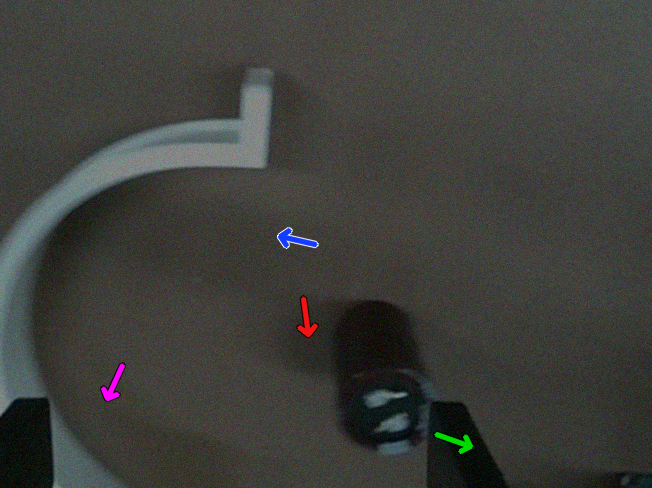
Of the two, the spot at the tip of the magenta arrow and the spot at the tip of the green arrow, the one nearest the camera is the spot at the tip of the green arrow.
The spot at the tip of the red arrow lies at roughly 255 mm from the camera.
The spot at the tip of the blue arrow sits 242 mm from the camera.
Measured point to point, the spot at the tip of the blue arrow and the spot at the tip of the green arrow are 120 mm apart.
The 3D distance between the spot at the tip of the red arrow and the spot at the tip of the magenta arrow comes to 79 mm.
